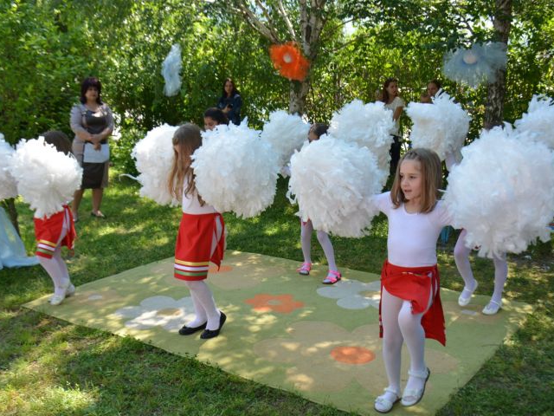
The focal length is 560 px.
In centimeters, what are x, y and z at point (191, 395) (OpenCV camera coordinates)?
(-49, 108, 323)

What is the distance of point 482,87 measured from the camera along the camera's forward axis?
7665mm

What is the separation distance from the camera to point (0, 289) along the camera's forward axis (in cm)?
495

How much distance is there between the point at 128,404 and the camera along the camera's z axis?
10.3ft

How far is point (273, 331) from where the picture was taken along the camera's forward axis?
404cm

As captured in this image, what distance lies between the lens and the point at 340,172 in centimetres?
282

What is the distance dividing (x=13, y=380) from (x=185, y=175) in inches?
64.4

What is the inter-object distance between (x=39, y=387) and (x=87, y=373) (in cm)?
29

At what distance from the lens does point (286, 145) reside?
200 inches

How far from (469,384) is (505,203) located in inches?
51.1

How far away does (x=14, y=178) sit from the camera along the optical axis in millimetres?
4552

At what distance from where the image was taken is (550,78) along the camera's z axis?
7.34 meters

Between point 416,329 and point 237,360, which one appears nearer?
point 416,329

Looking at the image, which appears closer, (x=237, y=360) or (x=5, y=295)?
(x=237, y=360)

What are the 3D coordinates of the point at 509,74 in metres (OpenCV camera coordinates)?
(3.13, -1.80, 7.56)

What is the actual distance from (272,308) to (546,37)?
5.31 meters

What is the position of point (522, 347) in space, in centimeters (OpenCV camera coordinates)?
(163, 92, 372)

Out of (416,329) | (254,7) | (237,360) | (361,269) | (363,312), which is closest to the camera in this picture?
(416,329)

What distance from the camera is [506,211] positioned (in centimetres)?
248

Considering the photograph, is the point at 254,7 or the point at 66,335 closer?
the point at 66,335

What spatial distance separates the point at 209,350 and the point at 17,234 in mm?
3008

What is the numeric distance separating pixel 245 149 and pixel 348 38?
6.85 m

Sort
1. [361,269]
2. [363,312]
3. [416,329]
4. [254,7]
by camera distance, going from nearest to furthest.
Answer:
[416,329] → [363,312] → [361,269] → [254,7]
